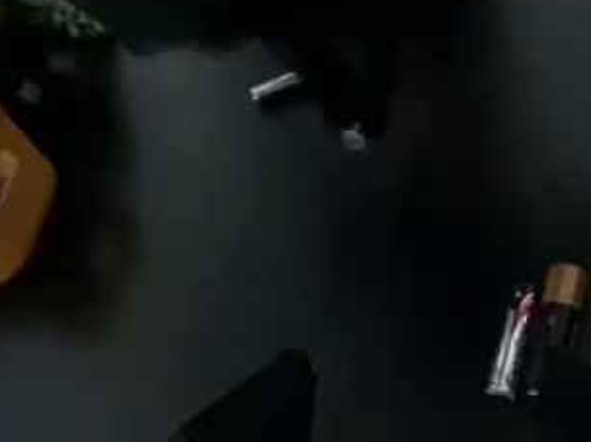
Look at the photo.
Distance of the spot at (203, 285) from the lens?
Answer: The distance from the camera to the spot at (203, 285) is 30.4 cm.
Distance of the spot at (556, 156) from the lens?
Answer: The distance from the camera to the spot at (556, 156) is 25.3 cm.
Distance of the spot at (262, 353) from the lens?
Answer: The distance from the camera to the spot at (262, 353) is 26.8 cm.
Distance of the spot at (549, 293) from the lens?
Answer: The distance from the camera to the spot at (549, 293) is 21.1 cm.
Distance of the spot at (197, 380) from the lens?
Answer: The distance from the camera to the spot at (197, 380) is 27.6 cm.
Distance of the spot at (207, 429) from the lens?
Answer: The distance from the camera to the spot at (207, 429) is 7.6 cm.
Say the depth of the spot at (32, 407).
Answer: The camera sees the spot at (32, 407) at a depth of 31.3 cm.
